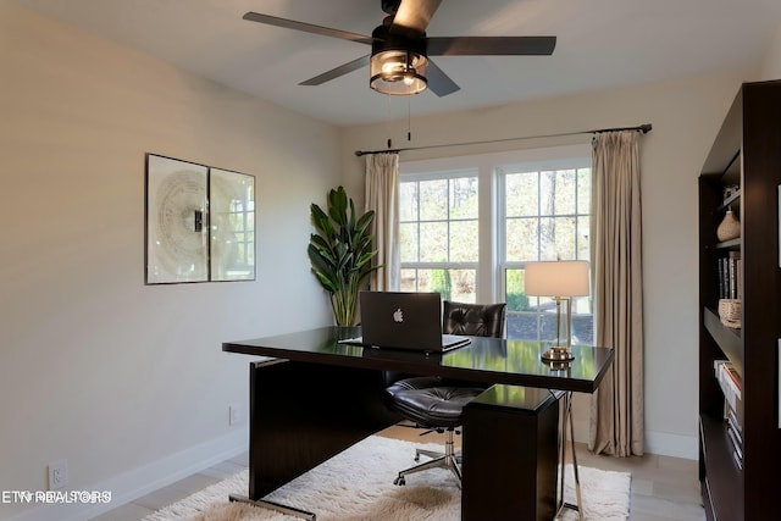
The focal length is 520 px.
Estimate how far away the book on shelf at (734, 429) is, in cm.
232.0
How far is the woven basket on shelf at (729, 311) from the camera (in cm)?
192.7
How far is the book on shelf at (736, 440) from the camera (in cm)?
227.1
